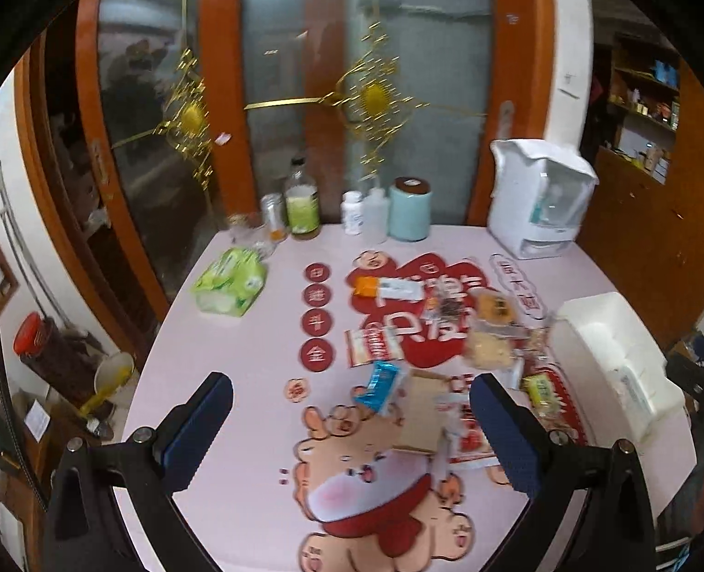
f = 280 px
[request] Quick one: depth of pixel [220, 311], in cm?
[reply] 47.9cm.
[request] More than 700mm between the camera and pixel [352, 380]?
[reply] No.
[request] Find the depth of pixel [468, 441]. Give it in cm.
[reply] 31.5cm.
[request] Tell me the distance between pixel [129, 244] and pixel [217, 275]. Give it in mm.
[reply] 583mm.
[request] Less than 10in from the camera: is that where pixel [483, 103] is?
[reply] No.
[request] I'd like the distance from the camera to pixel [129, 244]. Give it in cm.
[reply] 73.1cm.
